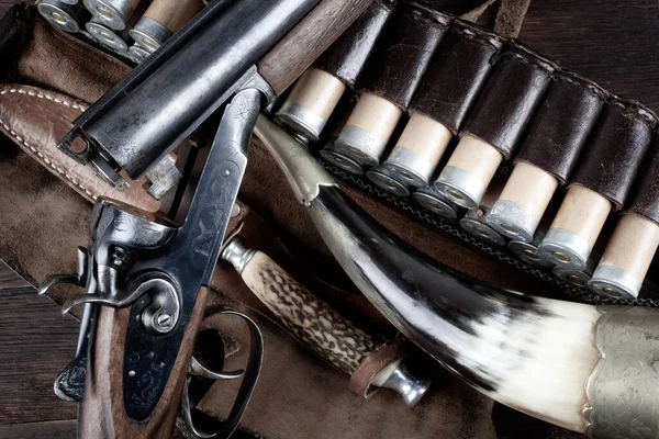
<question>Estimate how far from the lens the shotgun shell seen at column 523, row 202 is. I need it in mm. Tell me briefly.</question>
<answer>511 millimeters.</answer>
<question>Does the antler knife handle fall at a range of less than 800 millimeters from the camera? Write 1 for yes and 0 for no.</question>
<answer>1</answer>
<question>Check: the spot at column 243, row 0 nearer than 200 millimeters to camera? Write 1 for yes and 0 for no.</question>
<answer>0</answer>
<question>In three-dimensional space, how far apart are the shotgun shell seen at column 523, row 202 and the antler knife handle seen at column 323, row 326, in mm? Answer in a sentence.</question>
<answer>They're about 107 millimeters apart.</answer>
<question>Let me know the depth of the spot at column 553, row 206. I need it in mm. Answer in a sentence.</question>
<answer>That's 528 millimeters.</answer>
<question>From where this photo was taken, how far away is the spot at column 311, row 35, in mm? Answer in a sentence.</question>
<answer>Its depth is about 498 millimeters.</answer>
